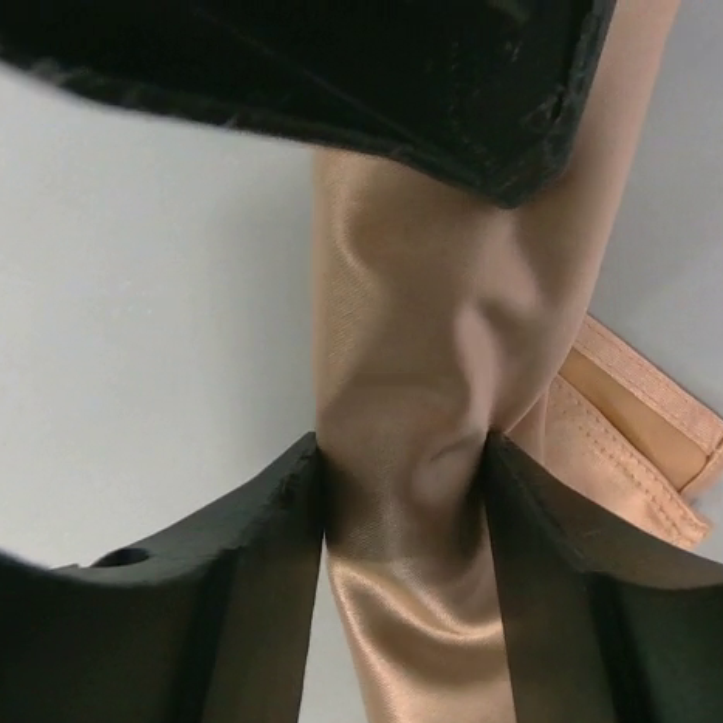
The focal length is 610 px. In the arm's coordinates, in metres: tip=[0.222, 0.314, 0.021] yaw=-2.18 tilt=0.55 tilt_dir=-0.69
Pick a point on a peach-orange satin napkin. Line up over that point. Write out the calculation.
Peach-orange satin napkin: pixel (452, 298)
Going straight down, the gripper lands at: (404, 444)
Error right in the picture ~ 0.007 m
Error up in the picture ~ 0.042 m
Picture right, in the arm's axes = (cos(yaw), sin(yaw)) = (cos(-2.18), sin(-2.18)) = (-0.572, -0.820)
Picture up, in the arm's axes = (-sin(yaw), cos(yaw)) = (0.820, -0.572)
Move = error right * picture right + error up * picture up = 0.007 * (-0.572, -0.820) + 0.042 * (0.820, -0.572) = (0.030, -0.030) m
Goal = tip + move = (0.222, 0.314) + (0.030, -0.030) = (0.252, 0.284) m
Distance to move = sqrt(0.030**2 + (-0.030)**2) = 0.042 m
Lined up already (within 0.02 m)? 0.042 >= 0.02, so no
